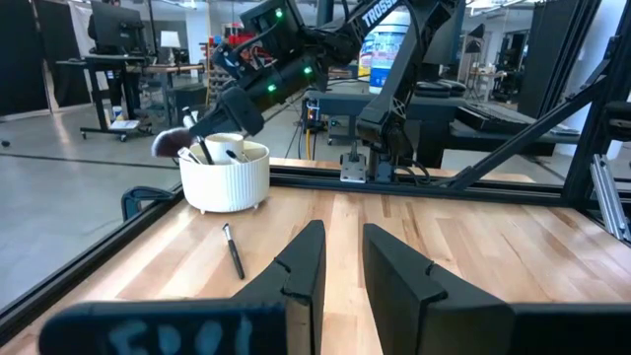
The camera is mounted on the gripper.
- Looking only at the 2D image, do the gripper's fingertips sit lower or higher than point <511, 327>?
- In the 2D image, the gripper's fingertips appear higher than point <511, 327>.
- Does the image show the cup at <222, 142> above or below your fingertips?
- The cup at <222, 142> appears above the fingertips in the image.
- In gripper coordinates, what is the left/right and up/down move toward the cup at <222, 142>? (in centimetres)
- Go 16.4 centimeters left and 6.0 centimeters down.
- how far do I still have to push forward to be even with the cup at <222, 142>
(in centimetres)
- 39.8 centimeters ahead.
